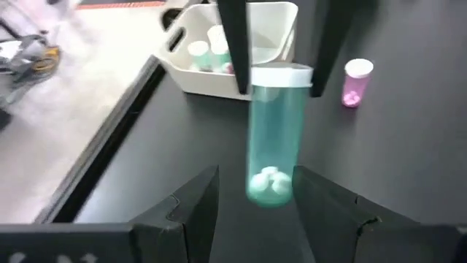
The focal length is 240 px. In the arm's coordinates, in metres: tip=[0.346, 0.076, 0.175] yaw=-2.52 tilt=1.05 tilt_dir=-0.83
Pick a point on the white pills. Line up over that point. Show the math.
White pills: at (276, 183)
Spot straight below the gripper: (257, 175)
Gap right in the picture ≈ 0.008 m
Gap up in the picture ≈ -0.002 m
Picture right, in the arm's axes = (cos(yaw), sin(yaw)) = (cos(-2.52), sin(-2.52)) = (-0.813, -0.582)
Picture up, in the arm's axes = (-sin(yaw), cos(yaw)) = (0.582, -0.813)
Move = gap right × picture right + gap up × picture up = 0.008 × (-0.813, -0.582) + (-0.002) × (0.582, -0.813) = (-0.008, -0.003) m
Goal = tip + move = (0.346, 0.076) + (-0.008, -0.003) = (0.338, 0.073) m
Distance to move = √((-0.008)² + (-0.003)²) = 0.009 m
Lined up before the move (within 0.02 m)? 0.009 < 0.02, so yes
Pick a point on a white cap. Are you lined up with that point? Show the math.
White cap: at (282, 76)
Spot straight below the gripper: (257, 175)
Gap right in the picture ≈ 0.016 m
Gap up in the picture ≈ 0.018 m
Picture right, in the arm's axes = (cos(yaw), sin(yaw)) = (cos(-2.52), sin(-2.52)) = (-0.813, -0.582)
Picture up, in the arm's axes = (-sin(yaw), cos(yaw)) = (0.582, -0.813)
Move = gap right × picture right + gap up × picture up = 0.016 × (-0.813, -0.582) + 0.018 × (0.582, -0.813) = (-0.003, -0.024) m
Goal = tip + move = (0.346, 0.076) + (-0.003, -0.024) = (0.343, 0.052) m
Distance to move = √((-0.003)² + (-0.024)²) = 0.024 m
Lined up (within 0.02 m)? 0.024 ≥ 0.02, so no
